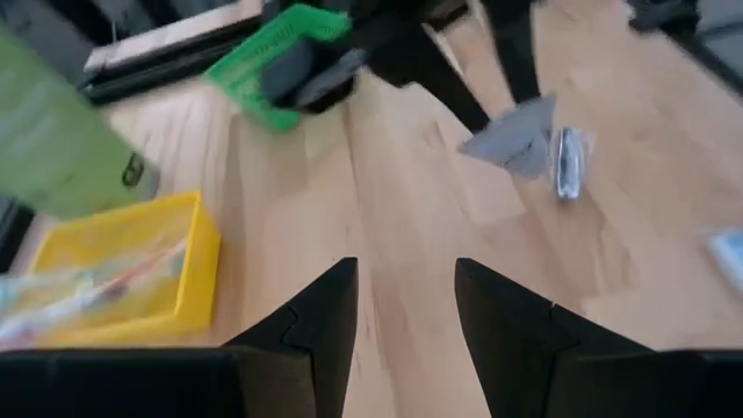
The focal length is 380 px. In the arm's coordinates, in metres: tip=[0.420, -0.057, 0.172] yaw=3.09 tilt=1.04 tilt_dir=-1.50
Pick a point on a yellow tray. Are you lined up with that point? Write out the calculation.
Yellow tray: pixel (171, 213)
Going straight down, the gripper lands at: (450, 406)
Error right in the picture ≈ -0.223 m
Error up in the picture ≈ 0.157 m
Picture right, in the arm's axes = (cos(yaw), sin(yaw)) = (cos(3.09), sin(3.09)) = (-0.999, 0.052)
Picture up, in the arm's axes = (-sin(yaw), cos(yaw)) = (-0.052, -0.999)
Move = error right * picture right + error up * picture up = -0.223 * (-0.999, 0.052) + 0.157 * (-0.052, -0.999) = (0.215, -0.168) m
Goal = tip + move = (0.420, -0.057) + (0.215, -0.168) = (0.635, -0.225) m
Distance to move = sqrt(0.215^2 + (-0.168)^2) = 0.273 m
Lined up (within 0.02 m)? 0.273 >= 0.02, so no
